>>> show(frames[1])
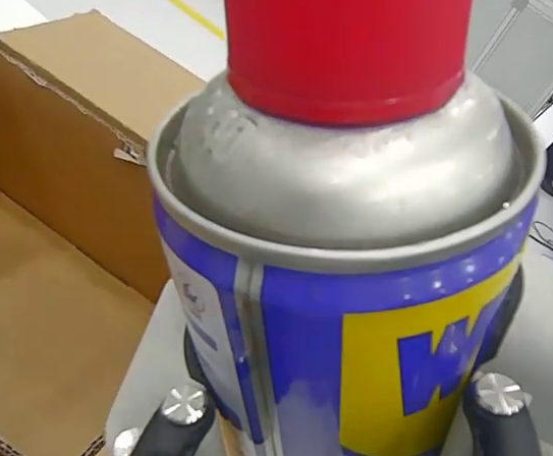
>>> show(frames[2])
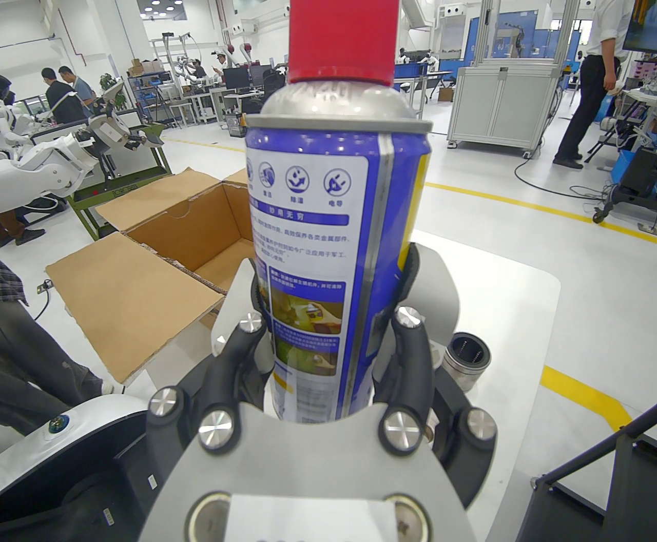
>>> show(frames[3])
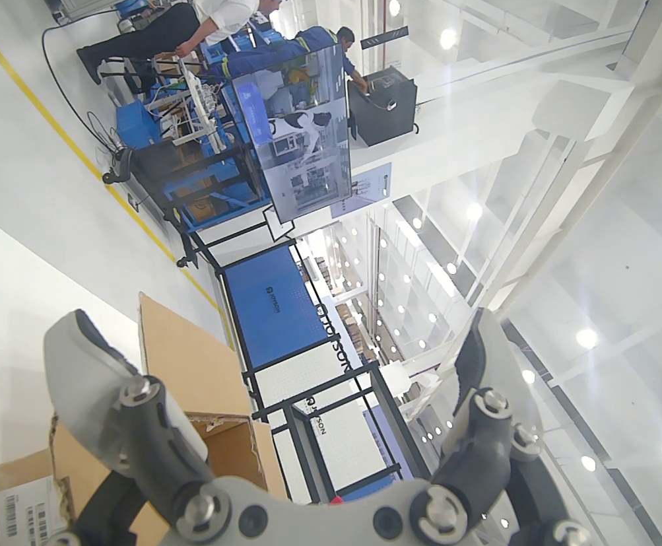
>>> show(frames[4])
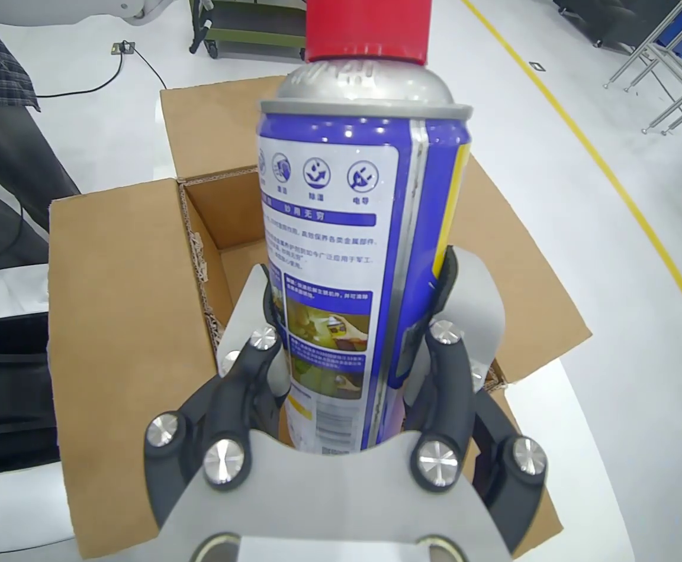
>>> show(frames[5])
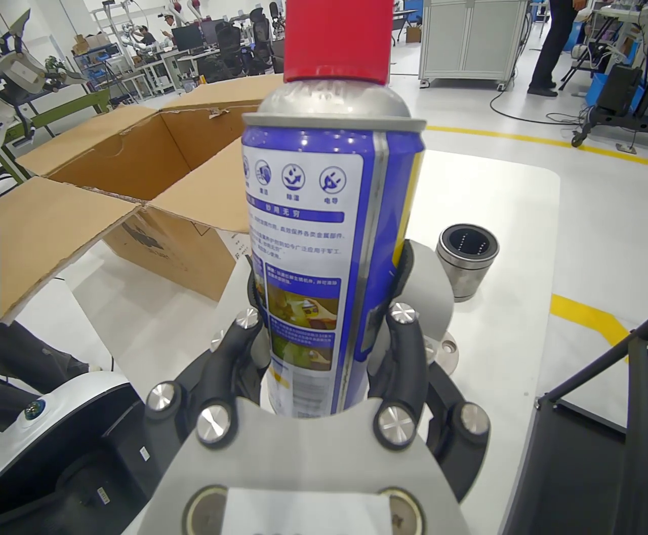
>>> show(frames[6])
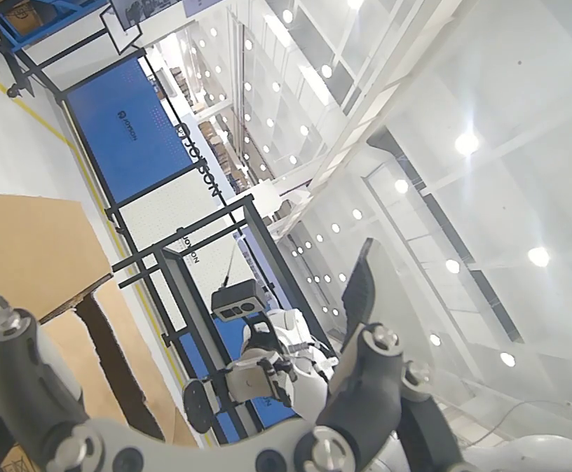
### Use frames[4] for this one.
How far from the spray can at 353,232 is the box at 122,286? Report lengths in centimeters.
Approximately 25.3 cm

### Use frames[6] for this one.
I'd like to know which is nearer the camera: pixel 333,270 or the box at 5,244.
The box at 5,244

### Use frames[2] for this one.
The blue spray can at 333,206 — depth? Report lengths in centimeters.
Approximately 7.0 cm

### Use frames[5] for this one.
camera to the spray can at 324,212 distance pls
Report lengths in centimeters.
Approximately 7.1 cm

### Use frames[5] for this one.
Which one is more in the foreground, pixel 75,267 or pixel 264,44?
Pixel 75,267

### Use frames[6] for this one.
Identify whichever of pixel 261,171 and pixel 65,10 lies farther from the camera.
Pixel 261,171

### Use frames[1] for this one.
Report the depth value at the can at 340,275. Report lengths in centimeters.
Approximately 6.5 cm

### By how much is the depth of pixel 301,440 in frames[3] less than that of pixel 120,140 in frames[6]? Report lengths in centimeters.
218.0 cm

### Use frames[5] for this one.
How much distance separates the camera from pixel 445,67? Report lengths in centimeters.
Approximately 257.5 cm

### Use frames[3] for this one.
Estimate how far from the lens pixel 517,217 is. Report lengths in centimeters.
Approximately 646.0 cm

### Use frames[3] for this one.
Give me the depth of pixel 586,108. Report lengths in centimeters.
Approximately 408.0 cm

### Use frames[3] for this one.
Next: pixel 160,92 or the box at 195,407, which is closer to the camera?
The box at 195,407

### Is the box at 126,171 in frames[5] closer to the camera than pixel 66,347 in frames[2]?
Yes

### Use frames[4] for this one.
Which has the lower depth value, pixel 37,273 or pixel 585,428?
Pixel 585,428

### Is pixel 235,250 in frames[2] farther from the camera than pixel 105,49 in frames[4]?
No

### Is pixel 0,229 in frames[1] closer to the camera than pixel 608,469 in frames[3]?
Yes

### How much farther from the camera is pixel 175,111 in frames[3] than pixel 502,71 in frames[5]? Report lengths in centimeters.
95.4 cm

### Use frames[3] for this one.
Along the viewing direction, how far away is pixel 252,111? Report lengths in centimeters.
Approximately 238.9 cm

